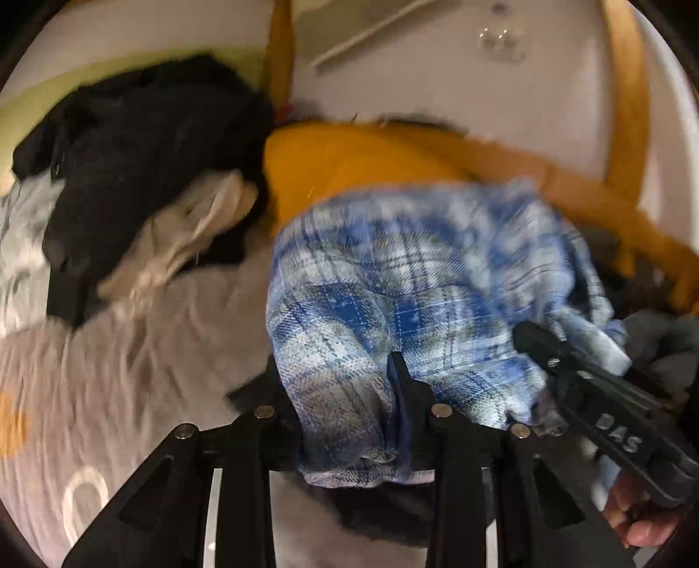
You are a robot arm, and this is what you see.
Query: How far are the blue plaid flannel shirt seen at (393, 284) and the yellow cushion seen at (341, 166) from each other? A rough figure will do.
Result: Around 330 millimetres.
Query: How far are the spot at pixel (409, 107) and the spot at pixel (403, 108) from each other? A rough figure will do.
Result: Around 14 millimetres.
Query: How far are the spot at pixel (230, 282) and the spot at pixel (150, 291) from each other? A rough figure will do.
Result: Around 133 millimetres.
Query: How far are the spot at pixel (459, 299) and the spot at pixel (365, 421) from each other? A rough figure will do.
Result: Around 72 millimetres.
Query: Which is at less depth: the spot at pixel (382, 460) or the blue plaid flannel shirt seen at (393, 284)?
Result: The spot at pixel (382, 460) is nearer.
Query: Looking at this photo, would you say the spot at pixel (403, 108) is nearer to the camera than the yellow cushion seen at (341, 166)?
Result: No.
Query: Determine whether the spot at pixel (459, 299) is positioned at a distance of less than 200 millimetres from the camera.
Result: Yes.
